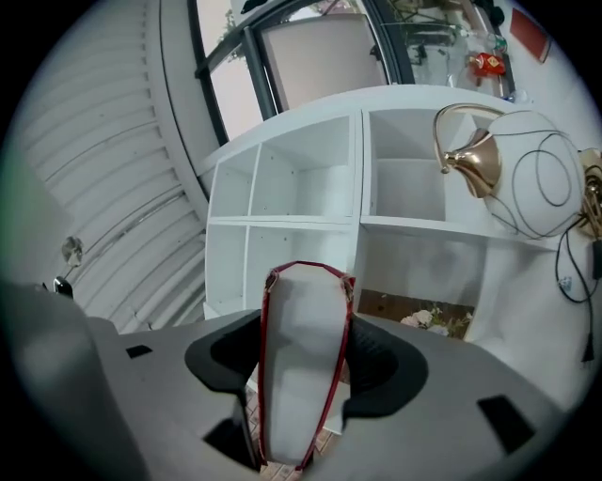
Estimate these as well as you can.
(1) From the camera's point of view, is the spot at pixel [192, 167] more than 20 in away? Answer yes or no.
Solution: yes
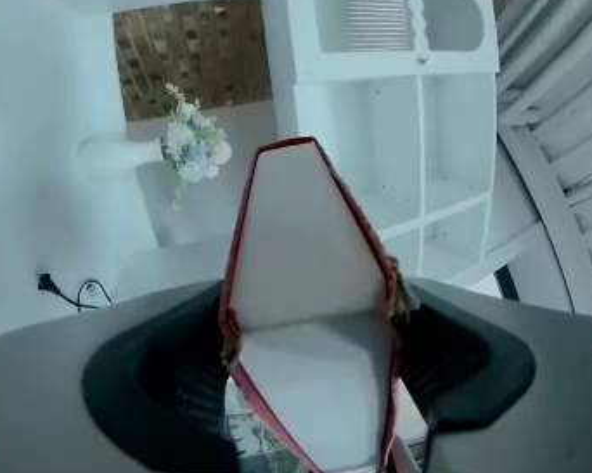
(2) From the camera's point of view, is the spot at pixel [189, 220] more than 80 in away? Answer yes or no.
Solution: no
